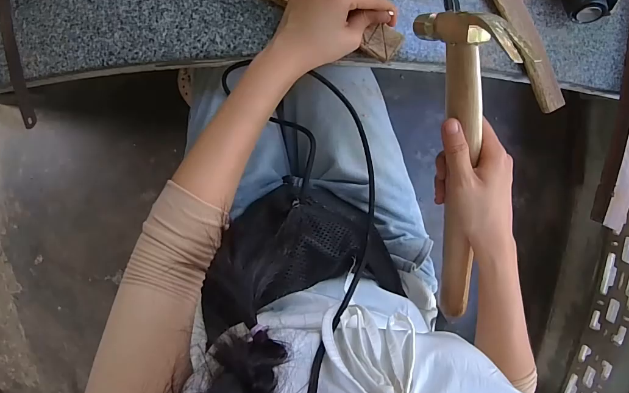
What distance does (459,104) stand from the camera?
11.10 inches

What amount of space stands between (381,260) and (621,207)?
1.195 ft

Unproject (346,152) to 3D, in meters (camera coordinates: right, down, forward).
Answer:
(0.037, -0.051, 0.430)

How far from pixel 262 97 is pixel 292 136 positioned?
0.21 meters

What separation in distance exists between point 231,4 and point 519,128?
98.5 centimetres

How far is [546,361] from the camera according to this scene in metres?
1.19

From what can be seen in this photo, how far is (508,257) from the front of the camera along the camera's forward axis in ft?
0.96

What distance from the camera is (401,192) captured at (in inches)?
17.36

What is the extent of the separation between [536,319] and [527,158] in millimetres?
654

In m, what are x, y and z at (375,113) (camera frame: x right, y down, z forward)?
(0.074, -0.102, 0.445)

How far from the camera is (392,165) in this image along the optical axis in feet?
1.45

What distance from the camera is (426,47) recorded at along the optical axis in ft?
1.19

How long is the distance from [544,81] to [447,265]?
0.24m

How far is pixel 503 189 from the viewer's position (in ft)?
0.95

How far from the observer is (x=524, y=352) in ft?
1.02

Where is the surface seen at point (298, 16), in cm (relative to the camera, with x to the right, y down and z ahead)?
(-1.6, -15.4, 29.4)

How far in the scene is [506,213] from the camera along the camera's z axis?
29.5cm
